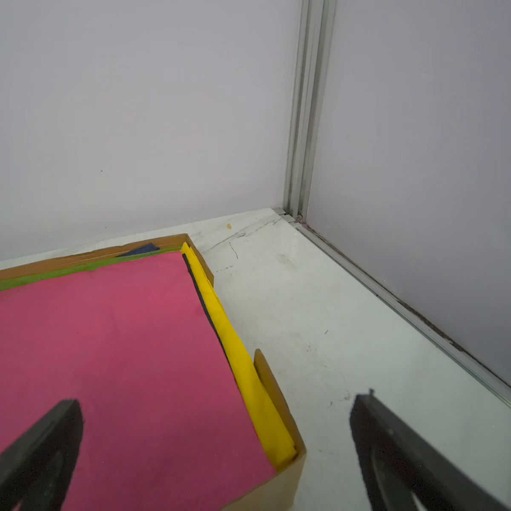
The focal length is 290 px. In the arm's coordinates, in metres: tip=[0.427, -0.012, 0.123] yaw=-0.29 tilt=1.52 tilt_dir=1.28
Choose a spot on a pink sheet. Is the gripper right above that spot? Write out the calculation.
Pink sheet: at (105, 337)
Going straight down, the gripper lands at: (220, 500)
Error right in the image ≈ -0.076 m
Error up in the image ≈ 0.084 m
Image right, in the arm's axes = (cos(yaw), sin(yaw)) = (cos(-0.29), sin(-0.29)) = (0.958, -0.286)
Image up, in the arm's axes = (-sin(yaw), cos(yaw)) = (0.286, 0.958)
Move = error right × image right + error up × image up = -0.076 × (0.958, -0.286) + 0.084 × (0.286, 0.958) = (-0.049, 0.102) m
Goal = tip + move = (0.427, -0.012) + (-0.049, 0.102) = (0.378, 0.090) m
Distance to move = √((-0.049)² + 0.102²) = 0.113 m
Lined up (within 0.02 m)? 0.113 ≥ 0.02, so no
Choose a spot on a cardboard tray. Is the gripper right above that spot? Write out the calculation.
Cardboard tray: at (273, 495)
Going straight down, the gripper lands at: (220, 500)
Error right in the image ≈ 0.025 m
Error up in the image ≈ 0.007 m
Image right, in the arm's axes = (cos(yaw), sin(yaw)) = (cos(-0.29), sin(-0.29)) = (0.958, -0.286)
Image up, in the arm's axes = (-sin(yaw), cos(yaw)) = (0.286, 0.958)
Move = error right × image right + error up × image up = 0.025 × (0.958, -0.286) + 0.007 × (0.286, 0.958) = (0.026, 0.000) m
Goal = tip + move = (0.427, -0.012) + (0.026, 0.000) = (0.453, -0.012) m
Distance to move = √(0.026² + 0.000²) = 0.026 m
Lined up (within 0.02 m)? 0.026 ≥ 0.02, so no
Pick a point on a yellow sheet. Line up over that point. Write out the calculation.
Yellow sheet: at (270, 428)
Going straight down, the gripper lands at: (220, 500)
Error right in the image ≈ 0.027 m
Error up in the image ≈ 0.030 m
Image right, in the arm's axes = (cos(yaw), sin(yaw)) = (cos(-0.29), sin(-0.29)) = (0.958, -0.286)
Image up, in the arm's axes = (-sin(yaw), cos(yaw)) = (0.286, 0.958)
Move = error right × image right + error up × image up = 0.027 × (0.958, -0.286) + 0.030 × (0.286, 0.958) = (0.034, 0.021) m
Goal = tip + move = (0.427, -0.012) + (0.034, 0.021) = (0.461, 0.009) m
Distance to move = √(0.034² + 0.021²) = 0.040 m
Lined up to begin with (within 0.02 m)? 0.040 ≥ 0.02, so no
